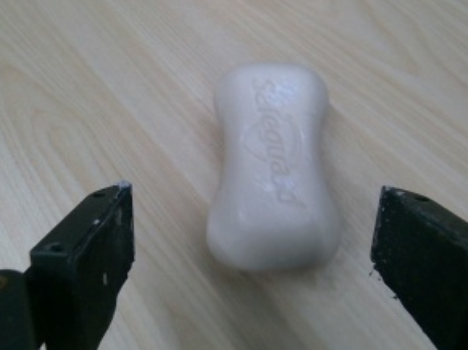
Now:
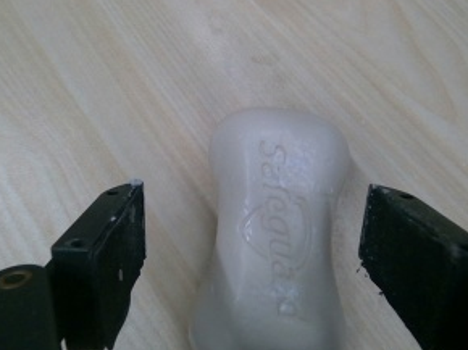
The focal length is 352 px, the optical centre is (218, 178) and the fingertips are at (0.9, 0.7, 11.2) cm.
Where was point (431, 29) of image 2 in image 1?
[389, 9]
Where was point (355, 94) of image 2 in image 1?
[331, 59]
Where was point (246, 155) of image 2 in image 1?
[242, 90]
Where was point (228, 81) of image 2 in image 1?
[225, 58]
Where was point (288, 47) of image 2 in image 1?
[272, 30]
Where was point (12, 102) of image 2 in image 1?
[51, 86]
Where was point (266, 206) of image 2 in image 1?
[262, 123]
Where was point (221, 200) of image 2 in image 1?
[225, 127]
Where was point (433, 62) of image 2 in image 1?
[393, 32]
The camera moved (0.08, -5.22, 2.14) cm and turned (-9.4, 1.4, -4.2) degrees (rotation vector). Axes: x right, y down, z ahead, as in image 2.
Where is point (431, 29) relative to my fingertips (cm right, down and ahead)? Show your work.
Match in image 1: (389, 9)
Lens distortion: small
With the camera's turn undone = (389, 9) rotated by (9.4, -1.4, 4.2) degrees = (409, -52)
Disparity in y = -52 - 29 = -81 px
Pixels from centre = -52 - 178 = -230 px
Depth = (focal length * move down - pixels from centre * move ahead) / disparity = (352 * (-5.22) - (-230) * 2.14) / (-81) = (-1837.44 - (-492.2)) / (-81) = -1345.24 / (-81) = 16.6 cm
Right of the camera = (x - centre x) * depth / focal length = (431 - 218) * 16.6 / 352 = 10.0 cm
Down from the camera = (y - centre y) * depth / focal length = (29 - 178) * 16.6 / 352 = -7.0 cm
Offset = (right, down, depth) - fingertips = (10.0, -7.0, 16.6) - (0.9, 0.7, 11.2) = (9.1, -7.7, 5.4) cm
Would the fingertips close on that exact spot? no
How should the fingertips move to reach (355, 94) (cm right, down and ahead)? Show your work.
Match in image 1: (331, 59)
Lens distortion: small
With the camera's turn undone = (331, 59) rotated by (9.4, -1.4, 4.2) degrees = (340, 1)
Disparity in y = 1 - 94 = -93 px
Pixels from centre = 1 - 178 = -177 px
Depth = (focal length * move down - pixels from centre * move ahead) / disparity = (352 * (-5.22) - (-177) * 2.14) / (-93) = (-1837.44 - (-378.78)) / (-93) = -1458.66 / (-93) = 15.7 cm
Right of the camera = (x - centre x) * depth / focal length = (355 - 218) * 15.7 / 352 = 6.1 cm
Down from the camera = (y - centre y) * depth / focal length = (94 - 178) * 15.7 / 352 = -3.7 cm
Offset = (right, down, depth) - fingertips = (6.1, -3.7, 15.7) - (0.9, 0.7, 11.2) = (5.2, -4.4, 4.5) cm
Would the fingertips close on that exact spot? no
